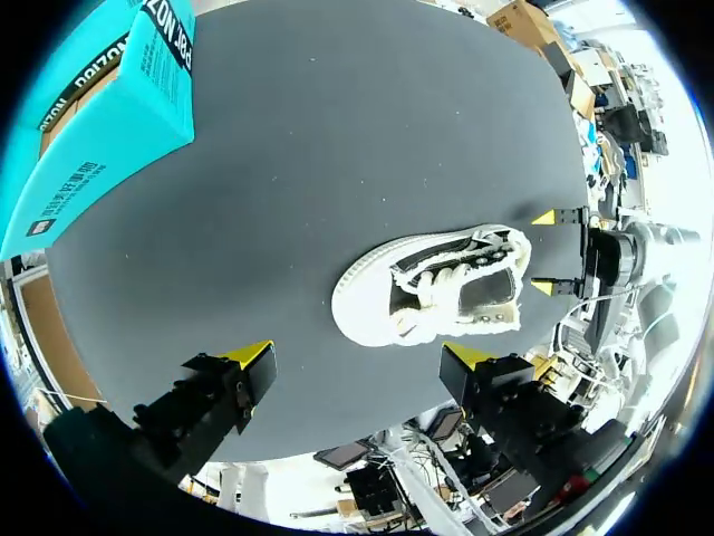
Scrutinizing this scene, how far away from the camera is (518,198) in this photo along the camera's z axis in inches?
11.78

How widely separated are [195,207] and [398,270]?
0.210m

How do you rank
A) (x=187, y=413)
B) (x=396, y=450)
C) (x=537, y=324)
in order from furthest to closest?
(x=396, y=450) > (x=537, y=324) > (x=187, y=413)

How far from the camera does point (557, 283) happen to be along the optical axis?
255 mm

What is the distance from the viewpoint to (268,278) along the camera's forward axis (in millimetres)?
227

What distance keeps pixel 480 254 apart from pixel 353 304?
13.0 centimetres

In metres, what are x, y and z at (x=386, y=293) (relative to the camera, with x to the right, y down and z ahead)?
(0.024, 0.028, 0.207)

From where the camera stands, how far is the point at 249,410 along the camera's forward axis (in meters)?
0.075

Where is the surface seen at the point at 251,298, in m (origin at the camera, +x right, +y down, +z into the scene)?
(-0.112, 0.038, 0.225)

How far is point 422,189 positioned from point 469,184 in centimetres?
7.4

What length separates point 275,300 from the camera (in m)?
0.232

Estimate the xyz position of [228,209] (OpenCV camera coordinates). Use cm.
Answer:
(-12.9, -5.2, 20.3)

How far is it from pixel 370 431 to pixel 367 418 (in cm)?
4.1

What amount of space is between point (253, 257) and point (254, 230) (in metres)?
0.027

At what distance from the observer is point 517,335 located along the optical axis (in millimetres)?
361

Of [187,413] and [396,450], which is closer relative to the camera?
[187,413]

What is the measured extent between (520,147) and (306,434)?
1.856 ft

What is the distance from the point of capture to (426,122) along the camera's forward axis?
0.783ft

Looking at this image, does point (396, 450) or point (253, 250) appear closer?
point (253, 250)

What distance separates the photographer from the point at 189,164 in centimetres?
18.0

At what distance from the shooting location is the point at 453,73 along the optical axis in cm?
23.4

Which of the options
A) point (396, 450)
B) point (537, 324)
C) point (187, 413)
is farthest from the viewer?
point (396, 450)
